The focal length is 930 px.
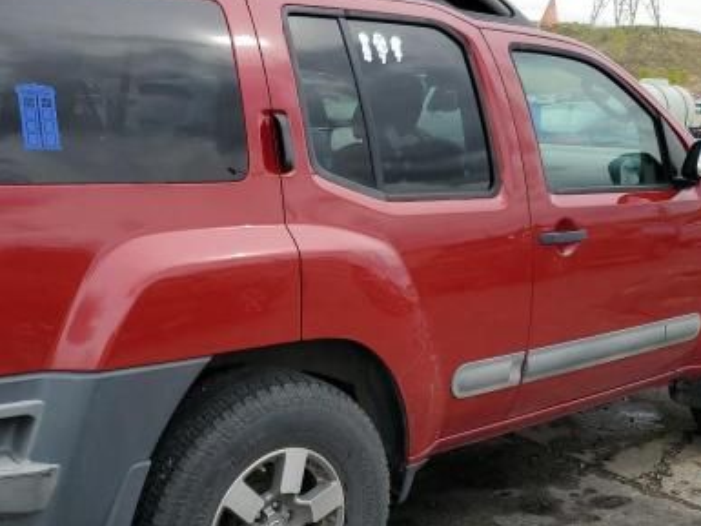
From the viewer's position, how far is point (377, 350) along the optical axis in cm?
268

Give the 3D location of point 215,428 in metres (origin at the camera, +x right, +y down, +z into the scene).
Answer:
(-0.34, 0.42, 2.33)

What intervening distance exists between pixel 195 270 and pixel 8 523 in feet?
2.38

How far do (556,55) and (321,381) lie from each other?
5.44 feet

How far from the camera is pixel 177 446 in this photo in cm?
231

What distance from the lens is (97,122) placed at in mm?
2191

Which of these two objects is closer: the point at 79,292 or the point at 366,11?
the point at 79,292

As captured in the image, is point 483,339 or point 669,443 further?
point 669,443

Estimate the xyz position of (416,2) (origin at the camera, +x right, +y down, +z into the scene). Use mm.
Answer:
(214, -859, 3105)

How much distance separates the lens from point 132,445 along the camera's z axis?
2.20 metres

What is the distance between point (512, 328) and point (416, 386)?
1.59 feet

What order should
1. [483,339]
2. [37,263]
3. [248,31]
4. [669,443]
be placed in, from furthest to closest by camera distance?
[669,443] > [483,339] > [248,31] > [37,263]

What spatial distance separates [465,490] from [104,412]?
217 centimetres

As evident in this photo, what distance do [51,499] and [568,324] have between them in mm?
1952

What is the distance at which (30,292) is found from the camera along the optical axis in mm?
2041

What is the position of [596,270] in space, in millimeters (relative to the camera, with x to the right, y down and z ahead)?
(876, 26, 3401)

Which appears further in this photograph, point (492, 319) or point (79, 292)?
point (492, 319)

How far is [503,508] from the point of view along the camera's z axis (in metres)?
3.76

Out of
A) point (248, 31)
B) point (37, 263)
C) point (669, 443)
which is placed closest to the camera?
point (37, 263)

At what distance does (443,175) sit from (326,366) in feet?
2.44

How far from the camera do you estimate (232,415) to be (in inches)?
92.8

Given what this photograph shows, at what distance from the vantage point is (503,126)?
10.4 ft

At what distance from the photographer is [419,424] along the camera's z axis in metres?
2.90
